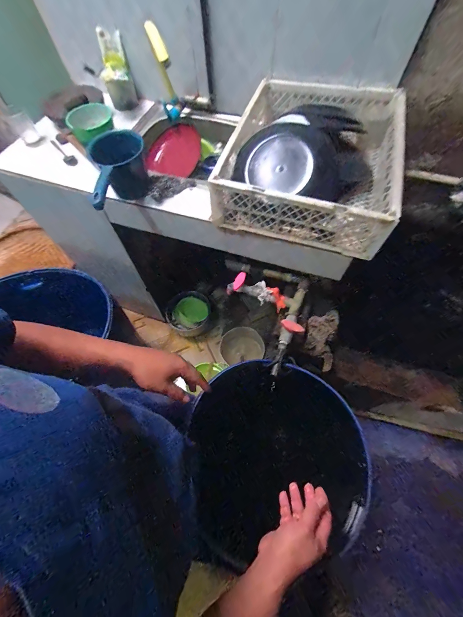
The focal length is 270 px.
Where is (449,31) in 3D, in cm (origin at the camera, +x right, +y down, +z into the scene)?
(50.3, -63.9, 61.8)

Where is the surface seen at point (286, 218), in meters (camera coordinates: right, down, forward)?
(0.127, -0.210, 0.626)

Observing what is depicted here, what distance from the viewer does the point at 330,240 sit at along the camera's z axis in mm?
640

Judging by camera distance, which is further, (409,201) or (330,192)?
(409,201)

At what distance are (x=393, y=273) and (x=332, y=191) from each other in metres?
0.612

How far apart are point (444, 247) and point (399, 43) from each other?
703mm

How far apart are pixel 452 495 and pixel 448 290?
0.749 m

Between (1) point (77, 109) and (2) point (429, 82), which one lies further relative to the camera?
(1) point (77, 109)

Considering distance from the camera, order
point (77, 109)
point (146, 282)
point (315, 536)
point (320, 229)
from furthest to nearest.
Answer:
1. point (146, 282)
2. point (77, 109)
3. point (320, 229)
4. point (315, 536)

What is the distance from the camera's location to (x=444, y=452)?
1.003 metres

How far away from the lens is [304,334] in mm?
755

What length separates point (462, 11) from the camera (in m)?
0.588

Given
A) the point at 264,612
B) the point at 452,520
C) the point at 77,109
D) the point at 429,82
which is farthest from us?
the point at 452,520

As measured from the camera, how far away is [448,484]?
98.3 cm

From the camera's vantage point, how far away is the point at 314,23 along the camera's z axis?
718 millimetres

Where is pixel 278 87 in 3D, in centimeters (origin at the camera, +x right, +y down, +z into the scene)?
(13.8, -65.0, 79.1)

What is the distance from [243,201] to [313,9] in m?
0.565

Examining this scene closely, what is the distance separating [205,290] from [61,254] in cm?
77.4

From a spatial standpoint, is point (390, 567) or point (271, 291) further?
point (390, 567)

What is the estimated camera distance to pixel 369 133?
777 millimetres

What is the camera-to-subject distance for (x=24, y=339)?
36.1 centimetres

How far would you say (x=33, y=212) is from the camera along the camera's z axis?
1.040 m

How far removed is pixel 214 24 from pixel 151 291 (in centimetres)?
116.8
